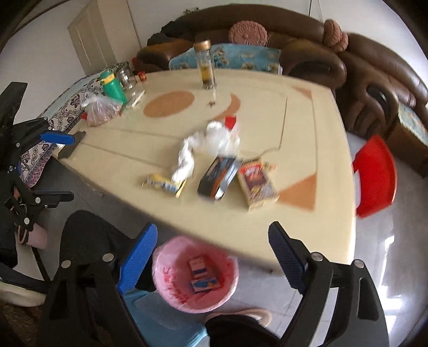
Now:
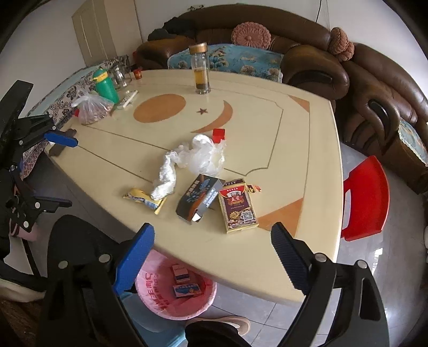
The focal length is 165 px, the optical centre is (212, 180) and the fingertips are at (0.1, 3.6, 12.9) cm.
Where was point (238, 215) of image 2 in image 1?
[258, 190]
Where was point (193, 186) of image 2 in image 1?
[213, 167]
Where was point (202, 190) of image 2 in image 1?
[222, 169]
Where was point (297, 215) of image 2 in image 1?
[312, 190]
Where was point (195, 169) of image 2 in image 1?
[212, 151]
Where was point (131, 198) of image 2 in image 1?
[150, 184]
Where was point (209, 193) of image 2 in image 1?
[229, 171]
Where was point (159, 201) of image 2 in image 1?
[180, 183]
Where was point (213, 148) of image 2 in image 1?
[227, 133]
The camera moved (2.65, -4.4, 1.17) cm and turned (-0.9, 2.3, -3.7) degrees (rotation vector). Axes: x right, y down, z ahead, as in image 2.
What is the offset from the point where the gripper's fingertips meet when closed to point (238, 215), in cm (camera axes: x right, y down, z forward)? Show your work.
Match in image 1: (258, 190)
Lens distortion: small
Corrected for the turn = (258, 190) rotated by (0.9, -2.3, 3.7) degrees = (250, 190)
Parallax in y = 190 − 215 = -25 px
Pixels from centre = 190 − 180 = 10 px
Depth = (focal length × move down − pixels from centre × move ahead) ÷ parallax = (165 × (-4.4) − 10 × 1.17) ÷ (-25) = (-726 − 11.7) ÷ (-25) = -737.7 ÷ (-25) = 29.5 cm
Right of the camera ≈ 4.7 cm
Down from the camera ≈ 6.6 cm
From the fingertips = (right, down, depth) − fingertips = (4.7, 6.6, 29.5) − (0.1, 3.6, 12.9) = (4.6, 3.0, 16.6) cm
Is that point where the fingertips would close? no
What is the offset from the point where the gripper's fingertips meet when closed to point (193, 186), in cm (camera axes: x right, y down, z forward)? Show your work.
Match in image 1: (213, 167)
Lens distortion: small
Corrected for the turn = (213, 167) rotated by (0.9, -2.3, 3.7) degrees = (207, 164)
Parallax in y = 164 − 186 = -22 px
Pixels from centre = 164 − 180 = -16 px
Depth = (focal length × move down − pixels from centre × move ahead) ÷ parallax = (165 × (-4.4) − (-16) × 1.17) ÷ (-22) = (-726 − (-18.72)) ÷ (-22) = -707.28 ÷ (-22) = 32.1 cm
Right of the camera ≈ -3.6 cm
Down from the camera ≈ 1.3 cm
From the fingertips = (right, down, depth) − fingertips = (-3.6, 1.3, 32.1) − (0.1, 3.6, 12.9) = (-3.7, -2.3, 19.2) cm
Is that point where the fingertips would close? no
